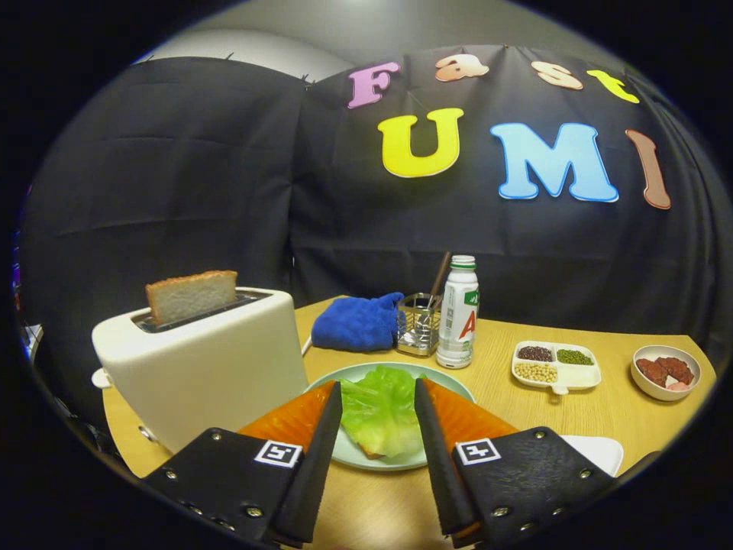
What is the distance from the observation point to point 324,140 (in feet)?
3.039

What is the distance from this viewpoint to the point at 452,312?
0.369 m

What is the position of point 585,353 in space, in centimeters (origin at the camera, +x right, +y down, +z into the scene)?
(39.8, 16.1, 30.3)

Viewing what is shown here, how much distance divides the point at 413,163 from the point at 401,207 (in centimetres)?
17.8

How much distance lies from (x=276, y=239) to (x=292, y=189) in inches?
10.84

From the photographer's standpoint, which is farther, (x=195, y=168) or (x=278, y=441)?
(x=195, y=168)

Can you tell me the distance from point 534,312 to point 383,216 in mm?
587

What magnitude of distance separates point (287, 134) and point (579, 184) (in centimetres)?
117.3

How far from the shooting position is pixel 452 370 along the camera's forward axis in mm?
368

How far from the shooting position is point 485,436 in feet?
0.231

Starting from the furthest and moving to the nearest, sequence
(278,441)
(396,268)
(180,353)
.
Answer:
(396,268) → (180,353) → (278,441)

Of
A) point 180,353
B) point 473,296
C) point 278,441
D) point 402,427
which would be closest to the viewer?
point 278,441

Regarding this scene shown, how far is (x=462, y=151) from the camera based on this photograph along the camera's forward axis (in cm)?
63.2

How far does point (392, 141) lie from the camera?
756 millimetres

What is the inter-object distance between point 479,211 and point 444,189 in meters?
0.134

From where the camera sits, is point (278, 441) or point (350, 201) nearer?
point (278, 441)

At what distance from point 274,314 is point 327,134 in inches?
39.85

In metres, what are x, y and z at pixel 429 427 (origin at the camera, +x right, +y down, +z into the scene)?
(0.027, 0.076, 0.088)

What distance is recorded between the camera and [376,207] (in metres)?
0.831

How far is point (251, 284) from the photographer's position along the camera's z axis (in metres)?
0.994

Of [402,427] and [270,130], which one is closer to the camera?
[402,427]

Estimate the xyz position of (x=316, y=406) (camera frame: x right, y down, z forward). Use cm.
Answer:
(-2.7, 7.7, 11.0)

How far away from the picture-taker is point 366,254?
0.878 m
